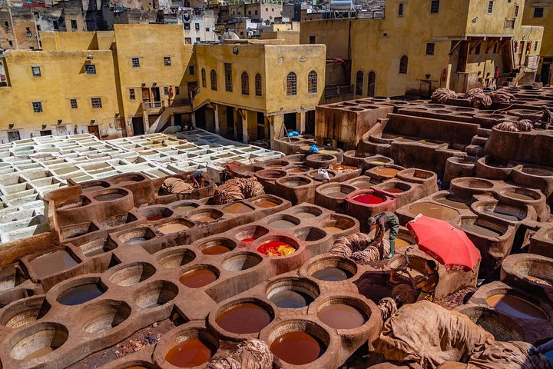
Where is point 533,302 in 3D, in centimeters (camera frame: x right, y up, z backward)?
(640, -294, -1055)

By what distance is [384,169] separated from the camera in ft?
68.2

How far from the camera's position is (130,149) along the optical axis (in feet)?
101

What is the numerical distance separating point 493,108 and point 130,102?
28.4m

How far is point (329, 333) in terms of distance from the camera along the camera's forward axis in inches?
372

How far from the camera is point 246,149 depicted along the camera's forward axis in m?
29.9

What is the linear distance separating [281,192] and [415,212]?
5909mm

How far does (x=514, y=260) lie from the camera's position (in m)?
11.7

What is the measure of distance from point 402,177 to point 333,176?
3.13 metres

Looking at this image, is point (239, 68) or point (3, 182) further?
point (239, 68)

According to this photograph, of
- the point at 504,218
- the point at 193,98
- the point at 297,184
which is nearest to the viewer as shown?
the point at 504,218

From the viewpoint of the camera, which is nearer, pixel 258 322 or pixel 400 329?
pixel 400 329

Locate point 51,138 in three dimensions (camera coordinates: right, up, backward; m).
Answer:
(-17.57, 3.56, -33.00)

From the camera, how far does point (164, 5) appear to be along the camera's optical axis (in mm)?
63781

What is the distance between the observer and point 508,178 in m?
17.5

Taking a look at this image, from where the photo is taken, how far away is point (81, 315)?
10930 millimetres

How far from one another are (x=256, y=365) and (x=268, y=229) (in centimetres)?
694

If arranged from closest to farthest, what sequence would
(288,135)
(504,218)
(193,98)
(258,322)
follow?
(258,322) < (504,218) < (288,135) < (193,98)

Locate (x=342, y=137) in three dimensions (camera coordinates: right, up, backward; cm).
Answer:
(395, 276, -2519)

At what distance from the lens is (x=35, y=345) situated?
34.2 ft

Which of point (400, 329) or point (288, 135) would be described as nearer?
point (400, 329)

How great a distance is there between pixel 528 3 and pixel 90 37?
41209mm

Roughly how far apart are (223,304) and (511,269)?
7669mm
